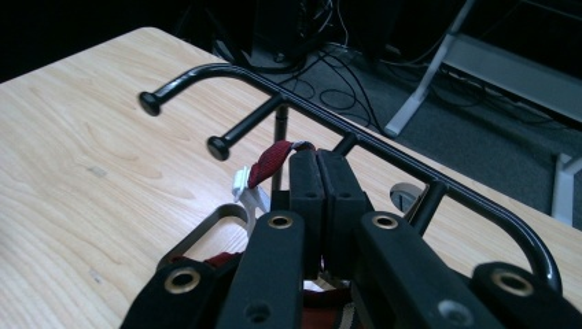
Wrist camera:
camera range to point <376, 224>	7 cm.
pixel of the top bar	<383, 147>
